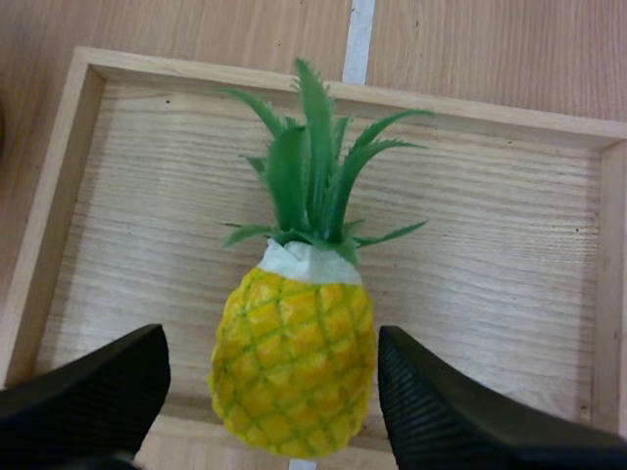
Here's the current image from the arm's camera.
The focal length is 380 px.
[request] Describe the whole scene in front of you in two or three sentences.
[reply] An artificial yellow pineapple with green leaves and a white band near its top is between my two dark gripper fingers. Beneath it is a shallow, light wooden tray with raised edges. The tray rests on a brown wood-grain surface with a pale strip running along it.
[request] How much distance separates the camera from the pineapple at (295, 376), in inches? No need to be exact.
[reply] approximately 4 inches
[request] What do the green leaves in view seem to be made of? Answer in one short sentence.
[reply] They seem to be made of plastic.
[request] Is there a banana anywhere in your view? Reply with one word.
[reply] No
